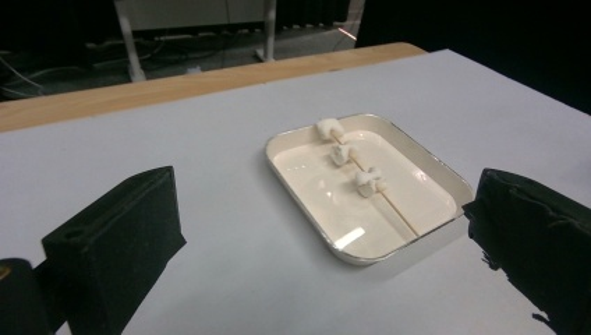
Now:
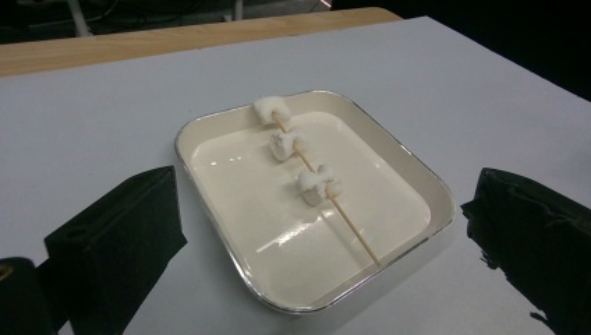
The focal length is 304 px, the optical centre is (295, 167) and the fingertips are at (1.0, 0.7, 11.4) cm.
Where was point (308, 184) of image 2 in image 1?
[363, 180]
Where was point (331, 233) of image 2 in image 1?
[381, 216]
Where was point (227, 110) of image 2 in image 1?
[297, 129]
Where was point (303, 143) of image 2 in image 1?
[355, 152]
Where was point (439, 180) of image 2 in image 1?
[462, 180]
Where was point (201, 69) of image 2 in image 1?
[268, 99]
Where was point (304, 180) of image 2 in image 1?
[360, 177]
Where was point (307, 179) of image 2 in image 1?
[362, 176]
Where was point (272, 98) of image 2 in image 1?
[329, 119]
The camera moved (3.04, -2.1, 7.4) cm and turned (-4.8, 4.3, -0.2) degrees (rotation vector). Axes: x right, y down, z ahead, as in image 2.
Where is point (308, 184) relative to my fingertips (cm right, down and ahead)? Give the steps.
Match in image 1: (363, 180)
Lens distortion: small
Without the rotation = (363, 180) rotated by (4.8, -4.3, 0.2) degrees = (339, 155)
Shift in x = 339 − 308 = 31 px
Pixels from centre = 339 − 295 = 44 px
Depth = (focal length × move right − pixels from centre × move ahead) ÷ shift = (304 × 3.04 − 44 × 7.4) ÷ 31 = (924.16 − 325.6) ÷ 31 = 598.56 ÷ 31 = 19.3 cm
Right of the camera = (x − centre x) × depth ÷ focal length = (308 − 295) × 19.3 ÷ 304 = 0.8 cm
Down from the camera = (y − centre y) × depth ÷ focal length = (184 − 167) × 19.3 ÷ 304 = 1.1 cm
Offset = (right, down, depth) − fingertips = (0.8, 1.1, 19.3) − (1.0, 0.7, 11.4) = (-0.2, 0.4, 7.9) cm
If I closed now, would that point be between the fingertips? no
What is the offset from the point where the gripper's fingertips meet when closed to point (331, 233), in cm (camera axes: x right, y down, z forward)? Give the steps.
Match in image 1: (381, 216)
Lens distortion: small
Without the rotation = (381, 216) rotated by (4.8, -4.3, 0.2) degrees = (356, 190)
Shift in y = 190 − 233 = -43 px
Pixels from centre = 190 − 167 = 23 px
Depth = (focal length × move down − pixels from centre × move ahead) ÷ shift = (304 × (-2.1) − 23 × 7.4) ÷ (-43) = (-638.4 − 170.2) ÷ (-43) = -808.6 ÷ (-43) = 18.8 cm
Right of the camera = (x − centre x) × depth ÷ focal length = (331 − 295) × 18.8 ÷ 304 = 2.2 cm
Down from the camera = (y − centre y) × depth ÷ focal length = (233 − 167) × 18.8 ÷ 304 = 4.1 cm
Offset = (right, down, depth) − fingertips = (2.2, 4.1, 18.8) − (1.0, 0.7, 11.4) = (1.2, 3.4, 7.4) cm
If I closed now, would that point be between the fingertips? no
